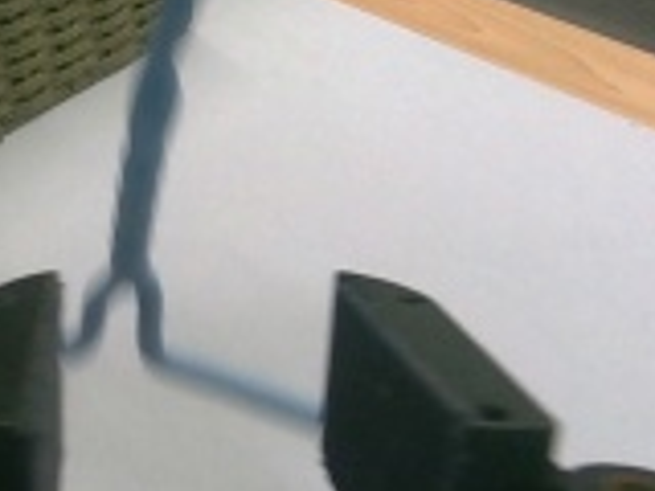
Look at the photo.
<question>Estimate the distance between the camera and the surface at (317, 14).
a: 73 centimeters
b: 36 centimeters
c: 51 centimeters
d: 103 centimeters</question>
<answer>c</answer>
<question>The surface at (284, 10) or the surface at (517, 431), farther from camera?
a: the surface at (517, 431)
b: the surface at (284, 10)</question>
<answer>b</answer>
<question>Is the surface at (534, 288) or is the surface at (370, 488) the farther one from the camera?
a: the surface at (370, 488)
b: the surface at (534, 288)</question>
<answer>b</answer>
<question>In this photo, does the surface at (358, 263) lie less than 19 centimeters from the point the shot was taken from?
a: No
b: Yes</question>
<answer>a</answer>
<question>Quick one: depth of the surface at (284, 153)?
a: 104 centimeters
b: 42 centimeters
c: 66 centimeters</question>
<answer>b</answer>
